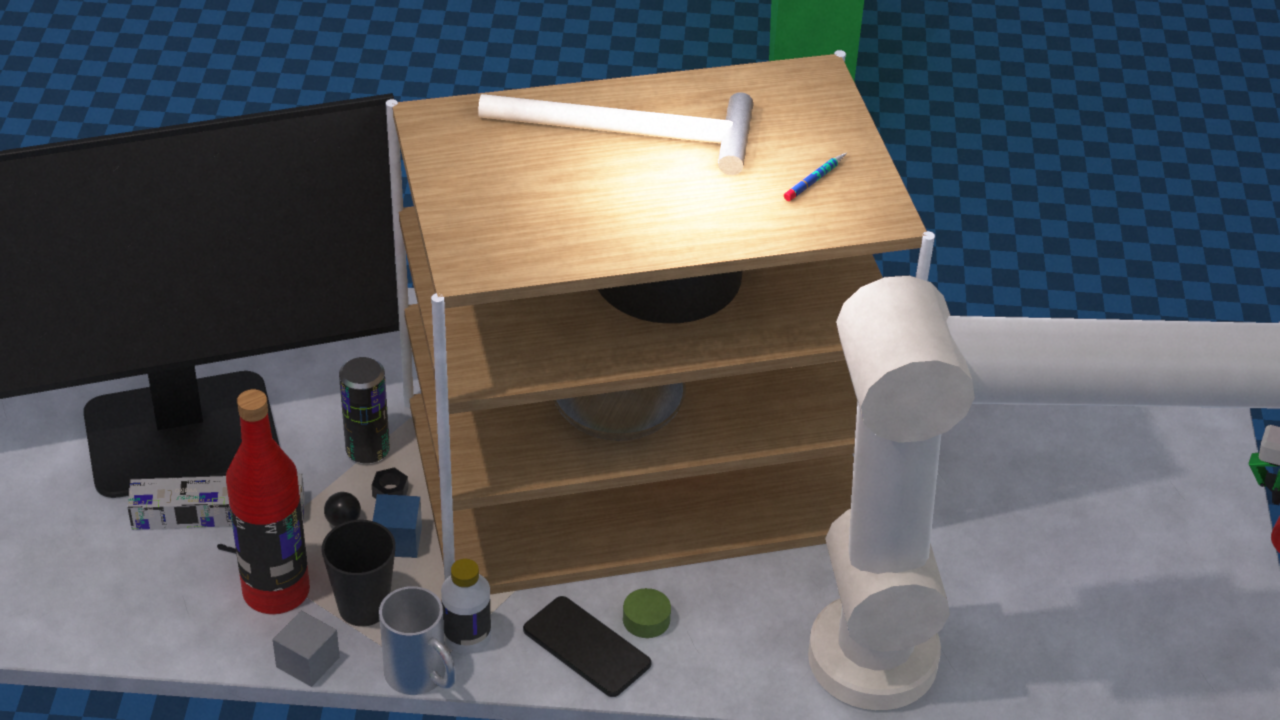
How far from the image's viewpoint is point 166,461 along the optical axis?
8.570 ft

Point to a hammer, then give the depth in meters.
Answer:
[636,122], 2.343 meters

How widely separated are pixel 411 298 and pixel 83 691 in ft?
3.489

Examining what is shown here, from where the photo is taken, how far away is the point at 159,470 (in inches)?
102.42

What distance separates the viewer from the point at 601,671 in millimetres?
2409

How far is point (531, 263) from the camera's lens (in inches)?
86.84

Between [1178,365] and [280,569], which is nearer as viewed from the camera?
[1178,365]

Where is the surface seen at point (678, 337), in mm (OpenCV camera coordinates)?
(41, -24, 2352)

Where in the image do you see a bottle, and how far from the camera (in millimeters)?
(266, 515), 2349 millimeters

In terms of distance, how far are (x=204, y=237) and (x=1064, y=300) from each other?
86.96 inches

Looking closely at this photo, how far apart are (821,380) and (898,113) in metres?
2.220

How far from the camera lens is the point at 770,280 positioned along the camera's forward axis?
2422 mm

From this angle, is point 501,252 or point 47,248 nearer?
point 501,252

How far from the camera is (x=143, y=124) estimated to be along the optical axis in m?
4.542

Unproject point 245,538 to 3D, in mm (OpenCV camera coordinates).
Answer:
(-427, 193, 2381)

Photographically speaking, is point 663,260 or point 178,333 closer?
point 663,260

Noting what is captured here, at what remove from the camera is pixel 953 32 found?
4.869 m

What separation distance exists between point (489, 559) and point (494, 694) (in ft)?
0.592

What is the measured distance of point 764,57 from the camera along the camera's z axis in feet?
15.679
